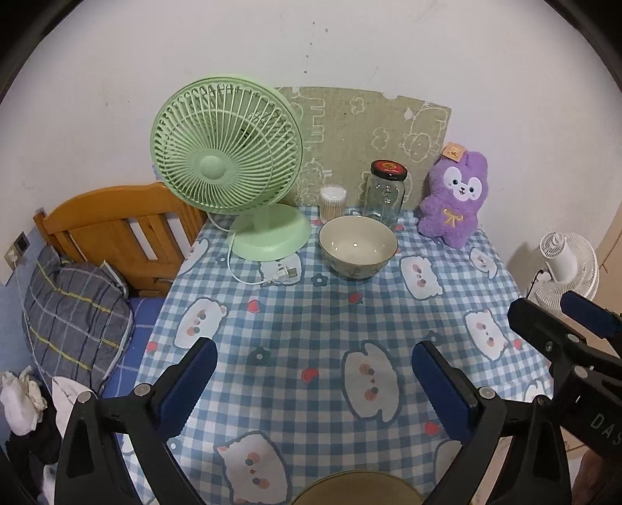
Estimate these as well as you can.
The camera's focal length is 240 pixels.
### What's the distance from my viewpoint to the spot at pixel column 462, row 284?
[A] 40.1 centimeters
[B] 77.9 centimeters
A

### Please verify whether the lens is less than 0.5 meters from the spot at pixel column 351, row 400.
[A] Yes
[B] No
A

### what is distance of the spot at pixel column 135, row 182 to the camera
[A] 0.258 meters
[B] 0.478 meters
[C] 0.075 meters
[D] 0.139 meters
B

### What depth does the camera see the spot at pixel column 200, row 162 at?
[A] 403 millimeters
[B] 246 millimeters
B

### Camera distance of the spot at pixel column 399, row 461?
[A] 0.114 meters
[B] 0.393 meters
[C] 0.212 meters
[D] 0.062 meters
C

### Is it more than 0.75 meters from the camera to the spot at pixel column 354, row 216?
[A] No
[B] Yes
A

